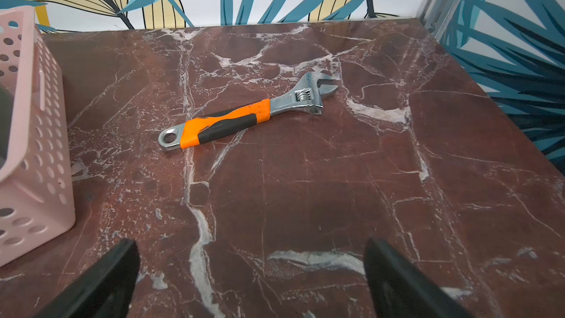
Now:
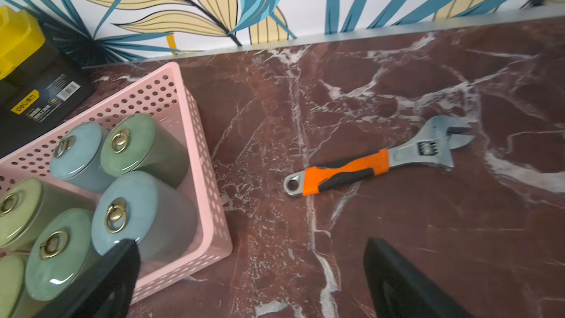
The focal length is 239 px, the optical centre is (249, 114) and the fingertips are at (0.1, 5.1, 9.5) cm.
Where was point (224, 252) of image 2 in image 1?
[57, 224]
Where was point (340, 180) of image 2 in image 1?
[222, 127]
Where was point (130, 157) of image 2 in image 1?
out of view
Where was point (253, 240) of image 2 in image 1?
[110, 208]
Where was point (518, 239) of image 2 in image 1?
[374, 159]
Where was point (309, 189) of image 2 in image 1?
[187, 139]
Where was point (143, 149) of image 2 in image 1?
out of view
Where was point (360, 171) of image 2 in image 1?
[243, 117]
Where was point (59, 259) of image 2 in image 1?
out of view
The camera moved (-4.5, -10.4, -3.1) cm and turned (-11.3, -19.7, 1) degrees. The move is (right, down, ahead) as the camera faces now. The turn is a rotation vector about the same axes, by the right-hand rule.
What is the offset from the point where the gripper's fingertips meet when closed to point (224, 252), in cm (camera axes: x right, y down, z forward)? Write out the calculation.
Same point in image 1: (57, 224)
Lens distortion: small
Corrected for the turn = (57, 224) rotated by (11.3, 19.7, -1) degrees = (174, 159)
Shift in y = 159 - 252 = -93 px
Pixels from centre = 159 - 114 = 45 px
Depth = (focal length * move down - pixels from centre * move ahead) / shift = (239 * (-10.4) - 45 * (-3.1)) / (-93) = (-2485.6 - (-139.5)) / (-93) = -2346.1 / (-93) = 25.2 cm
Right of the camera ~ -2.7 cm
Down from the camera ~ 13.6 cm
From the fingertips = (right, down, depth) - fingertips = (-2.7, 13.6, 25.2) - (0.1, 5.1, 9.5) = (-2.8, 8.5, 15.7) cm
Between the fingers? no
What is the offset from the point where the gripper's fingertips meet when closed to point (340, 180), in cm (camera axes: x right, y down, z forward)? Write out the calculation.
Same point in image 1: (222, 127)
Lens distortion: small
Corrected for the turn = (222, 127) rotated by (11.3, 19.7, -1) degrees = (306, 79)
Shift in y = 79 - 180 = -101 px
Pixels from centre = 79 - 114 = -35 px
Depth = (focal length * move down - pixels from centre * move ahead) / shift = (239 * (-10.4) - (-35) * (-3.1)) / (-101) = (-2485.6 - 108.5) / (-101) = -2594.1 / (-101) = 25.7 cm
Right of the camera ~ 9.8 cm
Down from the camera ~ 6.6 cm
From the fingertips = (right, down, depth) - fingertips = (9.8, 6.6, 25.7) - (0.1, 5.1, 9.5) = (9.7, 1.5, 16.2) cm
Between the fingers? no
